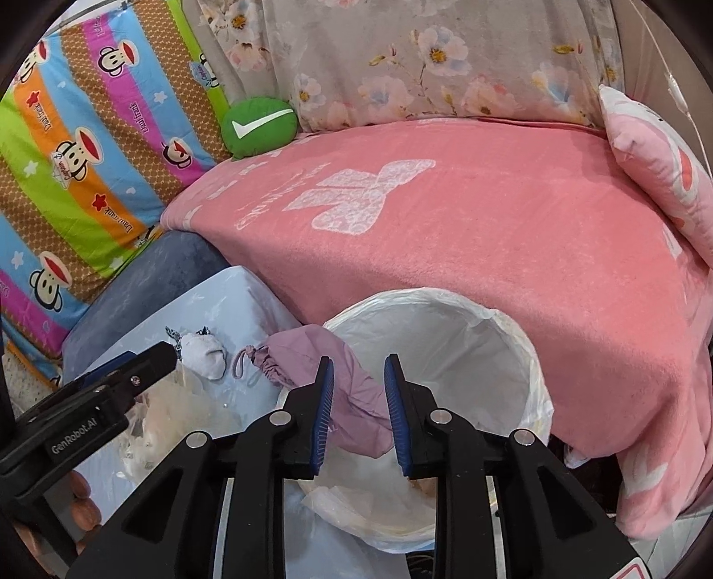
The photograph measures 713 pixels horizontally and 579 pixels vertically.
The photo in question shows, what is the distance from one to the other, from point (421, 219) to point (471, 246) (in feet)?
0.299

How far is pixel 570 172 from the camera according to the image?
350mm

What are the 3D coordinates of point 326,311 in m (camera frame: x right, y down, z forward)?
(-0.054, 0.020, 0.467)

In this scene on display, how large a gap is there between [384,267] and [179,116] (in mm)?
1154

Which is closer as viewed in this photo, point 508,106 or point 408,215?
point 408,215

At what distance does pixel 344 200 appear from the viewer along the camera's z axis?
456 mm

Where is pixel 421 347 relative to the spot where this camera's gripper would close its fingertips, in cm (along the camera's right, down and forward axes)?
(8.2, 2.6, 22.5)

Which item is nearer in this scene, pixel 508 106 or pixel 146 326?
pixel 146 326

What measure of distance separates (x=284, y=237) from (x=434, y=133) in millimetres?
505

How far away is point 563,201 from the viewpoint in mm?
305

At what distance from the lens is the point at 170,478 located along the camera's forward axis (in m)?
0.051

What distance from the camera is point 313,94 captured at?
0.865 m

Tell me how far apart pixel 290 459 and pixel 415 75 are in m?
0.956

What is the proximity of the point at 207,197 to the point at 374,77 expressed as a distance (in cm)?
69.4

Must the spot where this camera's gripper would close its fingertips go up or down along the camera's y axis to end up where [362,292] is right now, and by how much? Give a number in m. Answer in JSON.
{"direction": "up", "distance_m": 0.046}

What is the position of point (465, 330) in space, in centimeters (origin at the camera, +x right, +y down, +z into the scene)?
(12.0, 3.5, 29.5)

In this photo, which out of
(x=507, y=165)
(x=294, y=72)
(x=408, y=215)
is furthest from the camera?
(x=294, y=72)

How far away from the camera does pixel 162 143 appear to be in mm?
765

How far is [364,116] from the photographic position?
0.877 meters

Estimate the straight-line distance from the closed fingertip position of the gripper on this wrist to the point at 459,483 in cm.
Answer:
8.0

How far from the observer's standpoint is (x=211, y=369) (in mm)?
295

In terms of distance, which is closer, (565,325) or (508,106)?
(565,325)

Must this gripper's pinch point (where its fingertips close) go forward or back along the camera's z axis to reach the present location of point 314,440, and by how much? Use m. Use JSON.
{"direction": "back", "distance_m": 0.055}

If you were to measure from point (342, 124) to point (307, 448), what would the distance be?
1.181 metres

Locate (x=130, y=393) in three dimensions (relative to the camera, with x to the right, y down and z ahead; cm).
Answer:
(-11.7, 4.8, 9.9)

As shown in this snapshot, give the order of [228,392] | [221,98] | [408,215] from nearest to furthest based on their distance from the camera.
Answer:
1. [228,392]
2. [408,215]
3. [221,98]

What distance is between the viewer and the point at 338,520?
0.160 meters
